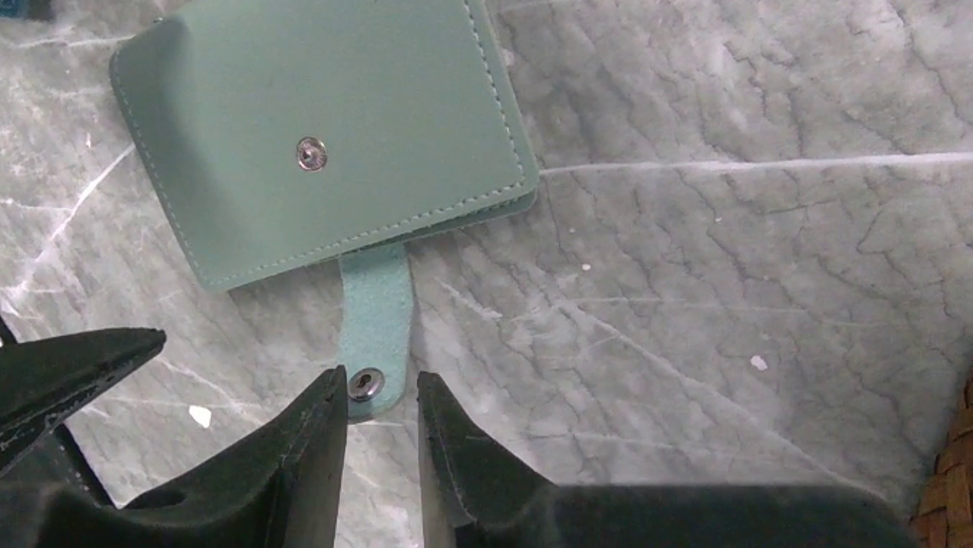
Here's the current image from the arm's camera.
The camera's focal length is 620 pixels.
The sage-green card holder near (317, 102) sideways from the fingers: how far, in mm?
Left: 16 millimetres.
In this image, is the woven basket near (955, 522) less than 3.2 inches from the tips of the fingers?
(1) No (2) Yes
1
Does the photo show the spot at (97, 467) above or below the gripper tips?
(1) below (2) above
1
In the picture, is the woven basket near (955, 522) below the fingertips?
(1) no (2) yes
2
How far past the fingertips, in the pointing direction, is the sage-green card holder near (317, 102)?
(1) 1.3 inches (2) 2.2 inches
2
